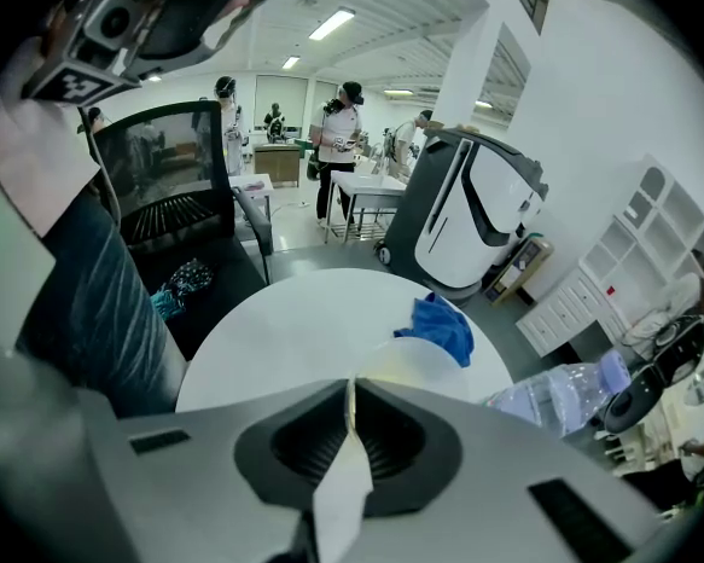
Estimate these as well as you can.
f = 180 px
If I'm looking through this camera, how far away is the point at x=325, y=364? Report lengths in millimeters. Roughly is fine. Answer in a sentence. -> The depth is 214 millimetres.
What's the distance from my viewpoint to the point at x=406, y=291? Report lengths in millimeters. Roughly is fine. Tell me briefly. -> Close to 336 millimetres.
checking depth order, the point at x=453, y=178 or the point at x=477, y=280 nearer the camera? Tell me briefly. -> Looks like the point at x=453, y=178.
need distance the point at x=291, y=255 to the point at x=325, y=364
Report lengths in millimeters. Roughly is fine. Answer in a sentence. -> It's about 1262 millimetres.
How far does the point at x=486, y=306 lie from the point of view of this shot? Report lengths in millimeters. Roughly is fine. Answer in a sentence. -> It's 1301 millimetres away.
